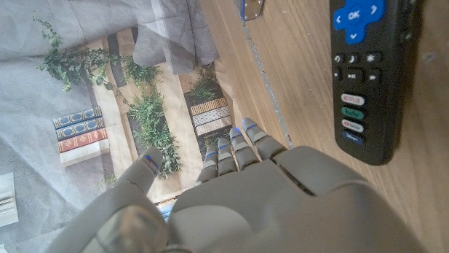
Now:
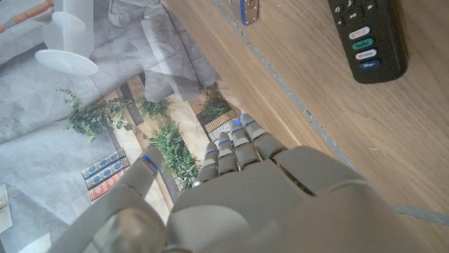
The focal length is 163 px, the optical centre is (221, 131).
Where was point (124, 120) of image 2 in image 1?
[105, 78]
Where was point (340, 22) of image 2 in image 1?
[336, 74]
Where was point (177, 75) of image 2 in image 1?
[174, 41]
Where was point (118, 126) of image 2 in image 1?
[98, 82]
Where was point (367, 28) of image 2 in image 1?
[361, 99]
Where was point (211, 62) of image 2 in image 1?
[213, 37]
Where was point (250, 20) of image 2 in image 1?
[251, 16]
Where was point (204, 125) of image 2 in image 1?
[190, 107]
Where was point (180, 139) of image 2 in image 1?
[162, 114]
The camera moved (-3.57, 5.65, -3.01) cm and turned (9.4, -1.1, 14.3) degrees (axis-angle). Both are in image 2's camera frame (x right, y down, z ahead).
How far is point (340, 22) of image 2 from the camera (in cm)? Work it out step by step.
Same point in image 1: (336, 74)
Lens distortion: small, but non-square pixels can throw off triangulation
Depth ≈ 15.4 cm
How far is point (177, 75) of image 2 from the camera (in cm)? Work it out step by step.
Same point in image 1: (174, 41)
Lens distortion: small, but non-square pixels can throw off triangulation
Depth ≈ 62.6 cm
